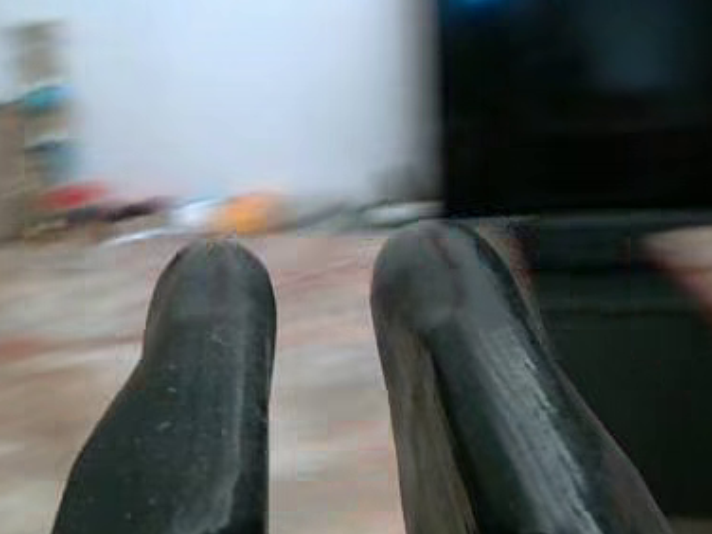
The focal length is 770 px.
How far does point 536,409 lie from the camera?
0.215 ft

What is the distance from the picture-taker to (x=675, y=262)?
90.1 cm

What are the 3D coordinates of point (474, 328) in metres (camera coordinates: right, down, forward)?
(0.011, 0.006, 0.075)

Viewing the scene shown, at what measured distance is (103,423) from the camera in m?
0.067

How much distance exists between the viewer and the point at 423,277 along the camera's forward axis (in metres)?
0.089

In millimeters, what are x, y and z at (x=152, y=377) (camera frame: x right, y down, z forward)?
(-19, 10, 70)

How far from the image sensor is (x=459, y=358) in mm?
71

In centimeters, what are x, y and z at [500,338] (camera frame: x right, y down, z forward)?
(1.3, 0.7, 7.4)

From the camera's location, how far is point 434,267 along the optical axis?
0.294 feet

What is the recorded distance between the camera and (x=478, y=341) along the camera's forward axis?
7.3 centimetres

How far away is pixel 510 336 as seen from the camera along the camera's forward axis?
75 millimetres

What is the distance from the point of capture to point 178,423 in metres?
0.063

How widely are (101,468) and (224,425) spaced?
0.011 m
